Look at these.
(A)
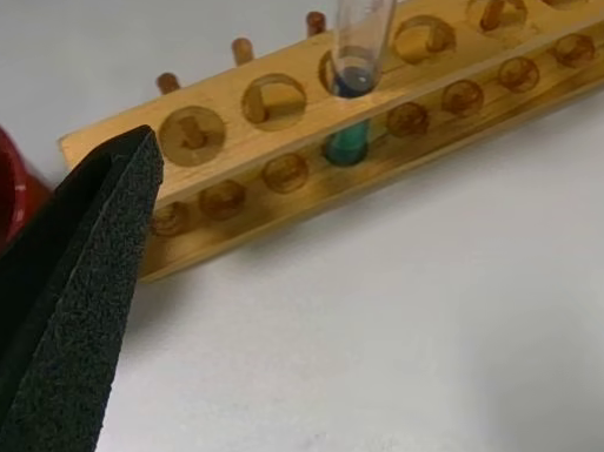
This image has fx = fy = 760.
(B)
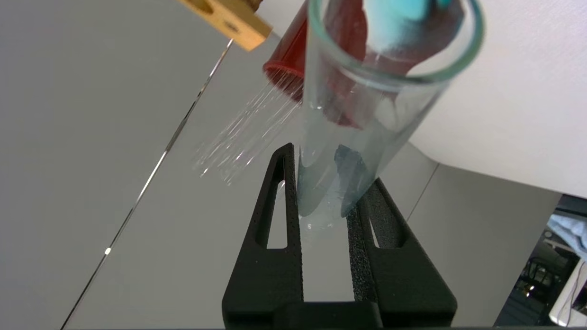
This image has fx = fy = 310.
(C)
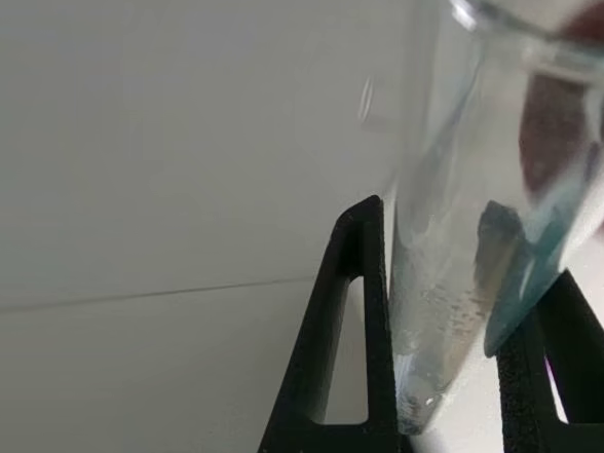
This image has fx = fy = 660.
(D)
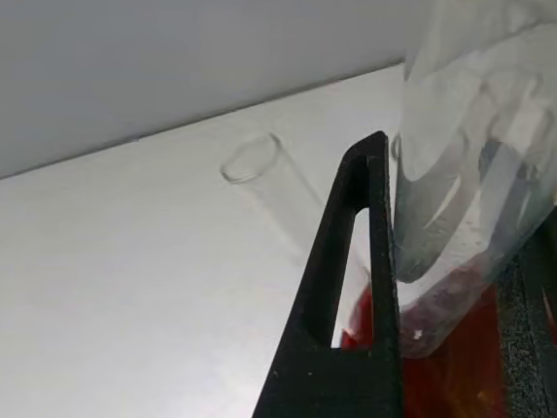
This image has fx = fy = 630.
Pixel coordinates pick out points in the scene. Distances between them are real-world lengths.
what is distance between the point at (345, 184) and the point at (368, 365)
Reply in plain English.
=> ~42mm
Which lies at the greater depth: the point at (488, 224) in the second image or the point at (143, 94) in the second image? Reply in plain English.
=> The point at (488, 224) in the second image is further.
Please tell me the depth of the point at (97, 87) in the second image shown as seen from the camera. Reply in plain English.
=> Somewhere near 337mm.
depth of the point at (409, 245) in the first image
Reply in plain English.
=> 339mm.
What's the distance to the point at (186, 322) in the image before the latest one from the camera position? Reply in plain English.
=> 613mm.
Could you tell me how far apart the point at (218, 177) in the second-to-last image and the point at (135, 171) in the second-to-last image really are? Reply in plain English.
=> Roughly 56mm in a straight line.
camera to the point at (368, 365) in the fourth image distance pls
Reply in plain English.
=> Roughly 81mm.
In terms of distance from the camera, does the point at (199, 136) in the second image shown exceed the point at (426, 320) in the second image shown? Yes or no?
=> yes
